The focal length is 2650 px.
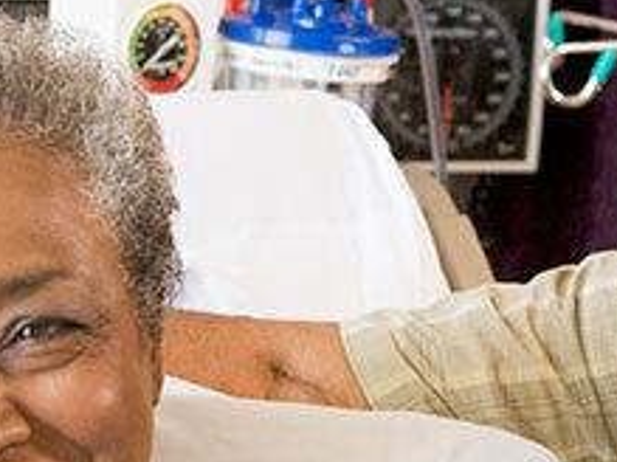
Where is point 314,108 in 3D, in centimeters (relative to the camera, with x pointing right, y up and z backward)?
(1, 11, -237)

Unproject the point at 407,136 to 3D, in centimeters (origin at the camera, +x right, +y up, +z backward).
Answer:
(11, 11, -302)

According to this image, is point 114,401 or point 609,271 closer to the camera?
point 114,401

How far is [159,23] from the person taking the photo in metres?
2.53

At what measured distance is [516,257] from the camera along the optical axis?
3.39m

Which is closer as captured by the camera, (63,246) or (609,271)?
(63,246)

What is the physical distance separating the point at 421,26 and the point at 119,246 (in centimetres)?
128

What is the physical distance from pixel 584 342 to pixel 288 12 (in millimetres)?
704

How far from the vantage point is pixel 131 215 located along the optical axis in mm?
1556

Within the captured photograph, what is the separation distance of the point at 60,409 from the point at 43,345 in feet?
0.13

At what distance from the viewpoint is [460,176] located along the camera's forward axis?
129 inches

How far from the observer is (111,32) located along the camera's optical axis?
98.7 inches

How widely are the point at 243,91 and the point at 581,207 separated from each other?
926mm

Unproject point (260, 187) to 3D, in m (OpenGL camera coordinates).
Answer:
(-0.04, 0.04, -2.29)

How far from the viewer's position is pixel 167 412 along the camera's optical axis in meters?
1.79

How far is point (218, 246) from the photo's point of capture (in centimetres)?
225

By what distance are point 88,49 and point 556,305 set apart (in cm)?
50

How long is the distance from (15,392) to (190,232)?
0.76 meters

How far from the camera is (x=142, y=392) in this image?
1.56 metres

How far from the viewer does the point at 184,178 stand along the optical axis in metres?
2.25
